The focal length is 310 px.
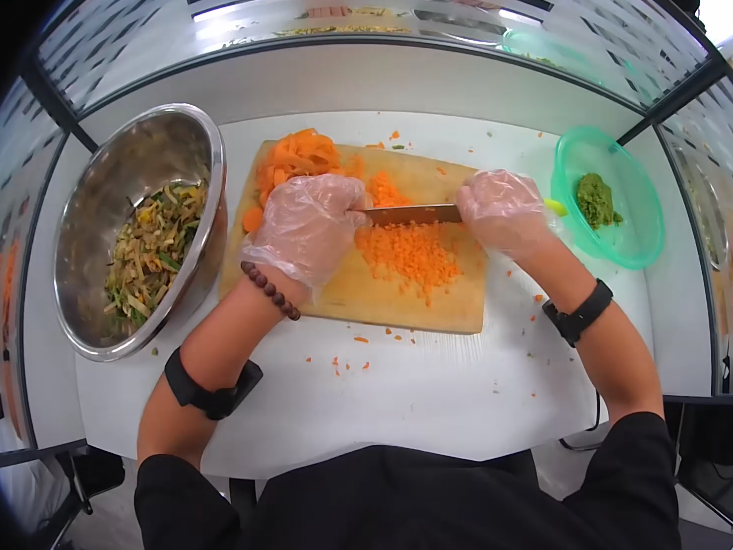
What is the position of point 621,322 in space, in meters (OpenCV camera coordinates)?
(0.258, 0.045, 0.228)

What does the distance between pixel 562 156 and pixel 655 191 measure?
0.208 meters

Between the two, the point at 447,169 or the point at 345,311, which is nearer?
the point at 345,311

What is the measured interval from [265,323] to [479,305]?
0.236 m

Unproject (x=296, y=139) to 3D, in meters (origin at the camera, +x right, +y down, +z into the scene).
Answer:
(-0.089, -0.160, 0.333)

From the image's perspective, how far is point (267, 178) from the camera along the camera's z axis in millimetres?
321

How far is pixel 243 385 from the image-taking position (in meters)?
0.292

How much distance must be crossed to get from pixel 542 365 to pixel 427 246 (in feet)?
0.710

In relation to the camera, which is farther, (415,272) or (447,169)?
(447,169)

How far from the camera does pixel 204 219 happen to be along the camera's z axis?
24.0 cm

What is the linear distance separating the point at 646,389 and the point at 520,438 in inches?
6.85

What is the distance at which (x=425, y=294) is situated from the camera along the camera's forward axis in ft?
1.100

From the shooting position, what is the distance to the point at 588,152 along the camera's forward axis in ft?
1.231

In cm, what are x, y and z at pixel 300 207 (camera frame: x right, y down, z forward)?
(-5.6, -5.5, 24.3)

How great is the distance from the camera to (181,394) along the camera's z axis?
0.687 ft

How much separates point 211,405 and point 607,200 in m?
0.601

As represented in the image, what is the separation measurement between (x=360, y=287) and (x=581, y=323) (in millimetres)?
242

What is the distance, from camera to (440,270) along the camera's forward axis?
0.341 metres

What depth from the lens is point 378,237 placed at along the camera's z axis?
34.8 centimetres

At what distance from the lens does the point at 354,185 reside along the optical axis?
27.2 cm
